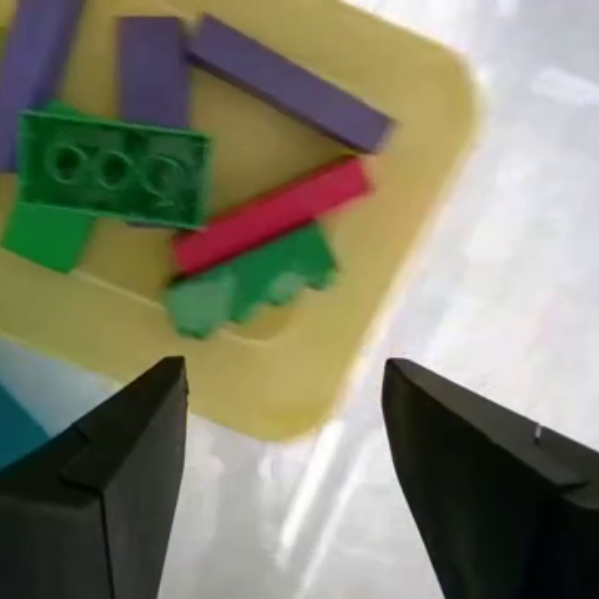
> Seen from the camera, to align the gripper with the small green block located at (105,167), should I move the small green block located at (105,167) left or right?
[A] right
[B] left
A
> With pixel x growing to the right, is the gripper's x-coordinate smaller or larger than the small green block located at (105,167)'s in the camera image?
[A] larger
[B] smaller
A
